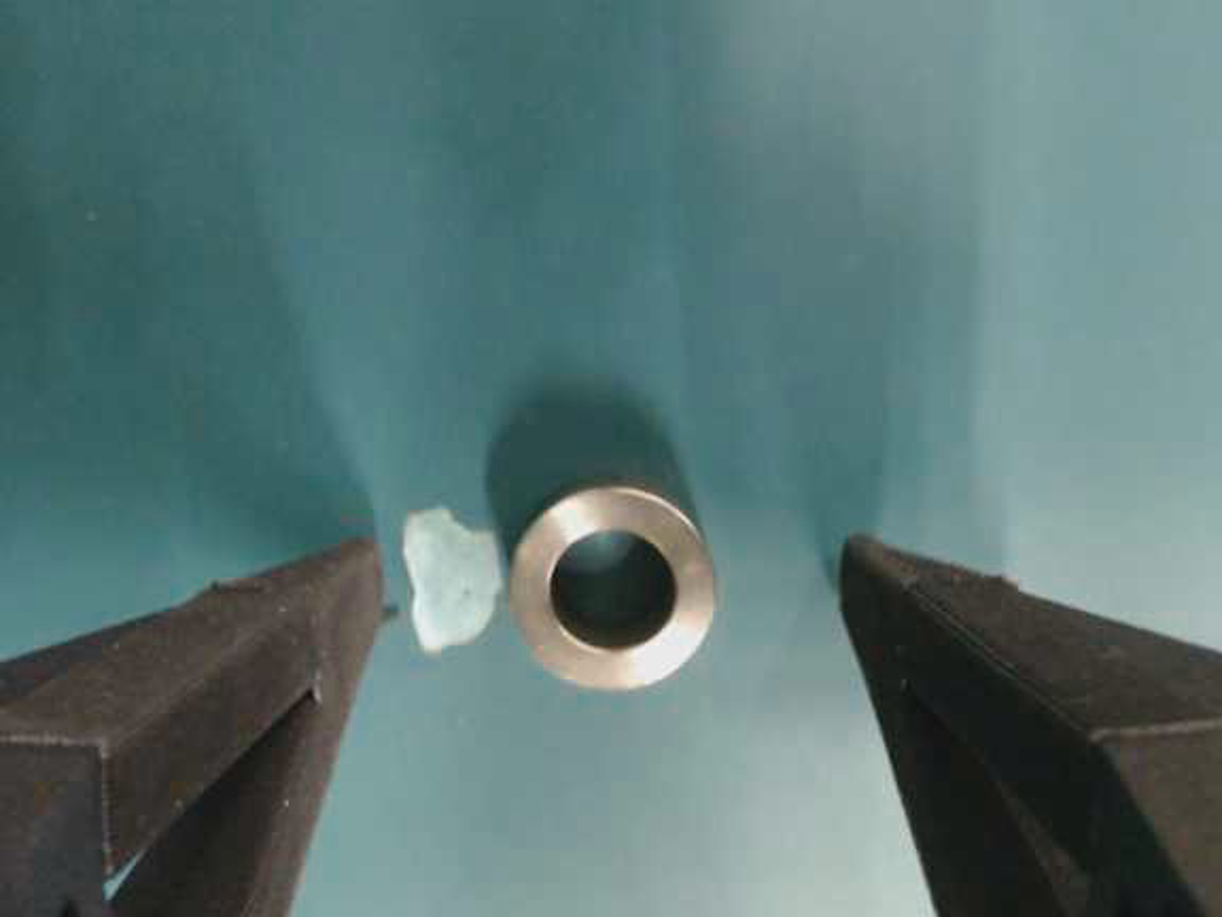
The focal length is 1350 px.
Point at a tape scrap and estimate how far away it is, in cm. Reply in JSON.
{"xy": [442, 576], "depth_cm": 14.9}
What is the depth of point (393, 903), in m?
0.158
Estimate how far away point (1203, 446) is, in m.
0.146
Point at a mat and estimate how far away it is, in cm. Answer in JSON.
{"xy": [1019, 255], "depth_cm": 14.1}
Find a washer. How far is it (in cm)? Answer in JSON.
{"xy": [612, 586], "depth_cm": 15.0}
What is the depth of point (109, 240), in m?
0.137
